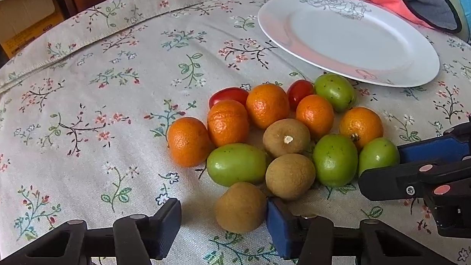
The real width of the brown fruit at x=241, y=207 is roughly 3 cm.
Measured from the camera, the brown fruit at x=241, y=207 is 15 cm away.
